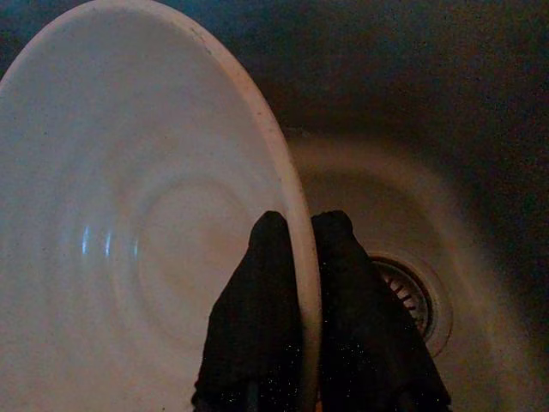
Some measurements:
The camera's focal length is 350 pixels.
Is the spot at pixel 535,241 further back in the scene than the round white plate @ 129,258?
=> yes
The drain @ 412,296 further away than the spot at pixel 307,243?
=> yes
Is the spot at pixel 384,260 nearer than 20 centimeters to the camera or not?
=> no
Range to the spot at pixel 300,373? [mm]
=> It's roughly 63 millimeters from the lens.
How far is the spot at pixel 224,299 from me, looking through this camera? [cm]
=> I'd estimate 6.5 centimeters.
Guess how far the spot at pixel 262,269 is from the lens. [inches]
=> I'd say 2.6 inches.
